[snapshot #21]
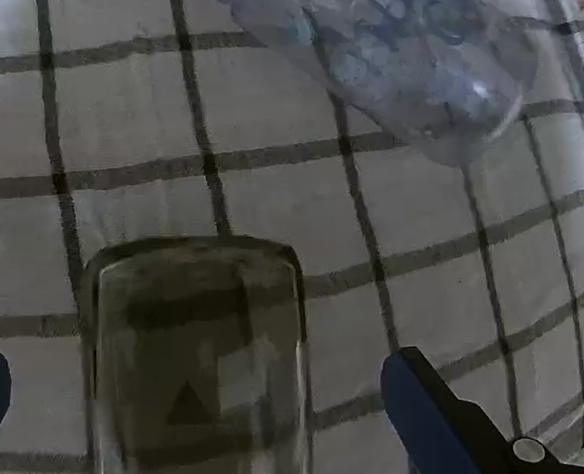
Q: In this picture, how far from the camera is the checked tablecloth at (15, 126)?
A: Approx. 155 mm.
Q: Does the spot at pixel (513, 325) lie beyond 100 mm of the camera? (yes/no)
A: Yes.
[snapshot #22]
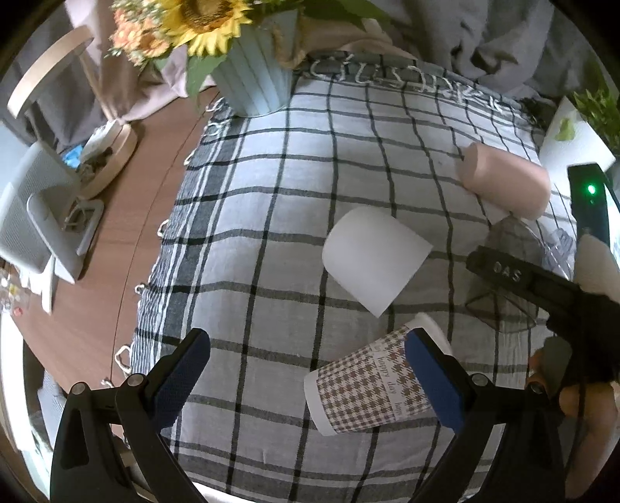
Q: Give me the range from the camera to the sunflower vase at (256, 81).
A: Approx. 237 mm.
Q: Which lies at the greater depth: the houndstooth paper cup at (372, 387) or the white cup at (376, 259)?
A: The white cup.
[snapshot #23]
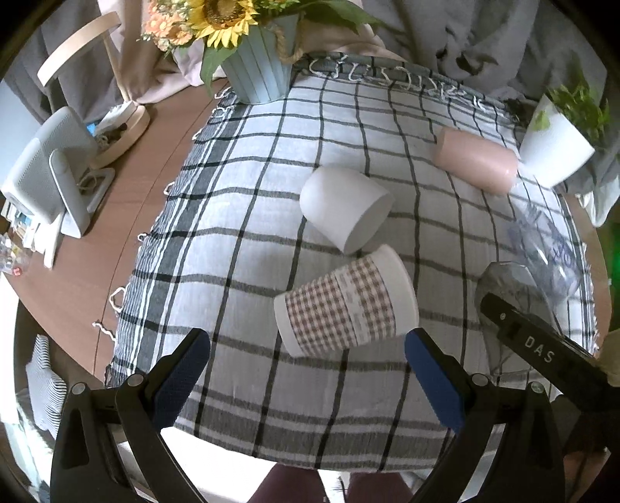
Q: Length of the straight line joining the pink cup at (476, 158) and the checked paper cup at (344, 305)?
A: Approx. 247 mm.
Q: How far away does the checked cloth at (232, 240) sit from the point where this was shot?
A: Approx. 237 mm.
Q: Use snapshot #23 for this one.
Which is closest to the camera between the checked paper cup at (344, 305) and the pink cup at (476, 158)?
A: The checked paper cup.
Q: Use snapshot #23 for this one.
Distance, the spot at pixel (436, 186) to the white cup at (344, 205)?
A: Approx. 163 mm.
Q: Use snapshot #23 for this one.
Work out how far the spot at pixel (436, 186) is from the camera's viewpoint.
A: Approx. 257 mm.
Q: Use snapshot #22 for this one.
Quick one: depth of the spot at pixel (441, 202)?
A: Approx. 226 mm.
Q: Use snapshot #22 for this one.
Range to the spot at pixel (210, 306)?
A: Approx. 205 mm.
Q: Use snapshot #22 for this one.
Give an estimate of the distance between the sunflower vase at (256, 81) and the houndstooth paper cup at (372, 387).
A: Approx. 343 mm.
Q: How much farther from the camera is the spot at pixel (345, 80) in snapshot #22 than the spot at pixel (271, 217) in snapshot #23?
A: 78 mm.
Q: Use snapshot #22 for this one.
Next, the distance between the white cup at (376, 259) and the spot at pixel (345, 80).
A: Approx. 364 mm.
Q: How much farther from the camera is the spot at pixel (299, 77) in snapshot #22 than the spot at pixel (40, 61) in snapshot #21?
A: 164 mm.
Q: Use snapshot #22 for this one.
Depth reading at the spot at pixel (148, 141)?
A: Approx. 327 mm.
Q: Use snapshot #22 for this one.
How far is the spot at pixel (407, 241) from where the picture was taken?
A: Approx. 144 mm.
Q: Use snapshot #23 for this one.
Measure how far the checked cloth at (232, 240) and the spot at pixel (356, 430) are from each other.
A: Approx. 220 mm.
